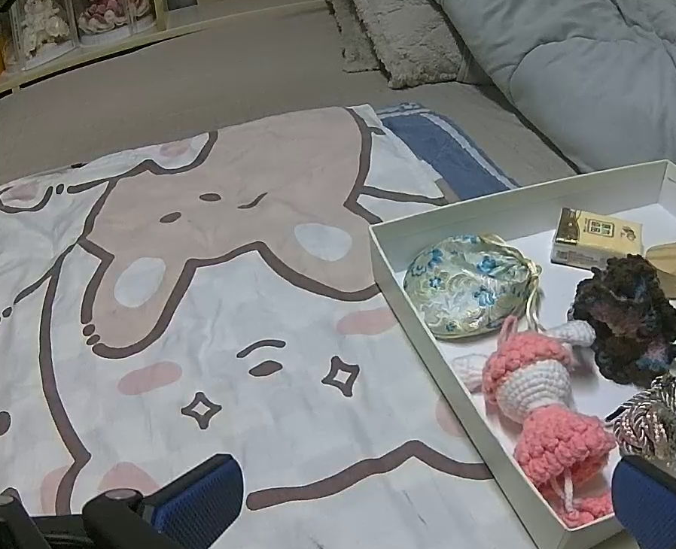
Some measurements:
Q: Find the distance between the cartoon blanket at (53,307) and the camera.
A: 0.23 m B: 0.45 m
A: B
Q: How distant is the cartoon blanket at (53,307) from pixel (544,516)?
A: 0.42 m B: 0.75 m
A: A
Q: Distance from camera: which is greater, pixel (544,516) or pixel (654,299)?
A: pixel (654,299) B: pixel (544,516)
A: A
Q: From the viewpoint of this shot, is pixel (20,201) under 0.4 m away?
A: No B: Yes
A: A
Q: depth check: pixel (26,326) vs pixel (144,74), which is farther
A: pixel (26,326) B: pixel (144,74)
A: B
